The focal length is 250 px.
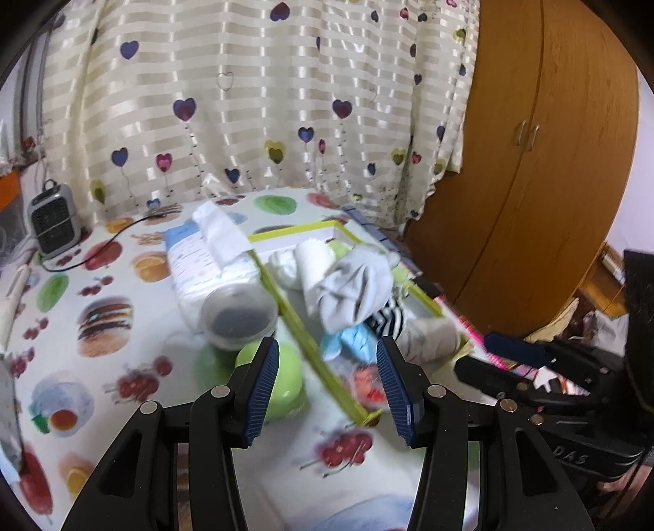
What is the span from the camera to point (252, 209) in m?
0.477

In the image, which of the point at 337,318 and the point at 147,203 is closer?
the point at 337,318

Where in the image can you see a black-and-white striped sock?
(388, 318)

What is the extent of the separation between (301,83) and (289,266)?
0.540 m

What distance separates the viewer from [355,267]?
195mm

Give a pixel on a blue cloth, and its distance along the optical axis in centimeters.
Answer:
(352, 343), 19.9 centimeters

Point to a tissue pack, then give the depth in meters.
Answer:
(204, 257), 0.233 meters

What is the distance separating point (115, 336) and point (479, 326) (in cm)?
116.9

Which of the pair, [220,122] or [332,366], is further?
[220,122]

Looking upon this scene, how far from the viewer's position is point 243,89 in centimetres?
46.8

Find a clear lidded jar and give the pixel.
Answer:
[237, 314]

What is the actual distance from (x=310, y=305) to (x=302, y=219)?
0.945 ft

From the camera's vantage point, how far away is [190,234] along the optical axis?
0.262 meters

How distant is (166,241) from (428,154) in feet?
2.908

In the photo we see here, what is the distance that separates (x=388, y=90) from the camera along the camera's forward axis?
0.643 metres

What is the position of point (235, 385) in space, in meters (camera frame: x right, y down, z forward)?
(-0.033, 0.039, 0.082)

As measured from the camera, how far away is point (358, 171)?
81.1 centimetres

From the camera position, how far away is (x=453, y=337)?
0.232 metres

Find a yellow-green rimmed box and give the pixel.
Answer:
(311, 339)

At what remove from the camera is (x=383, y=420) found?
0.201 meters

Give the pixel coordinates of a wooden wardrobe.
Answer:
(552, 163)

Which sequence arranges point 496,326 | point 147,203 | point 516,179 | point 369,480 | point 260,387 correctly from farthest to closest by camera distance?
point 496,326 > point 516,179 > point 147,203 > point 369,480 > point 260,387

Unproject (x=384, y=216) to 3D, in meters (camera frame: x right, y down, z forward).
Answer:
(0.236, -0.247, 0.977)
